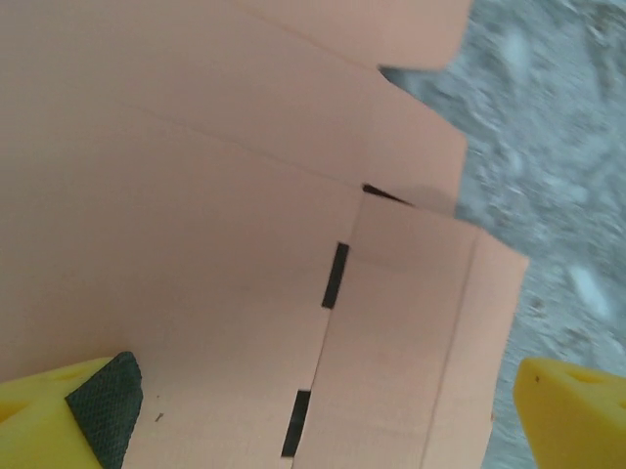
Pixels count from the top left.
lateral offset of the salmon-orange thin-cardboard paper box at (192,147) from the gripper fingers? Just about 38 millimeters left.
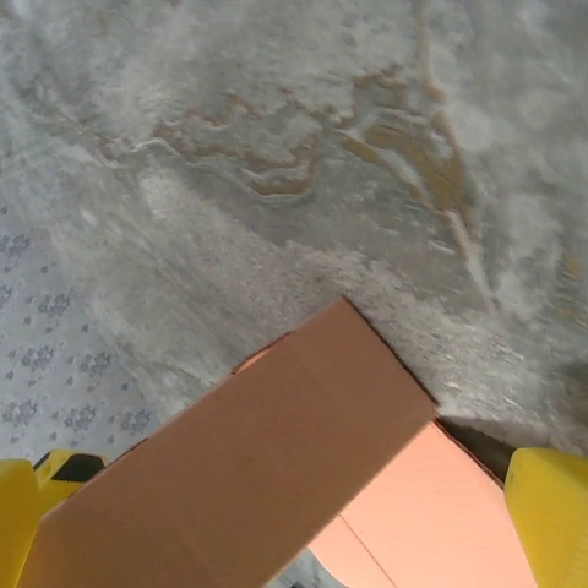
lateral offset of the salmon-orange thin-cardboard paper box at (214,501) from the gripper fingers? Just about 13 millimeters left.
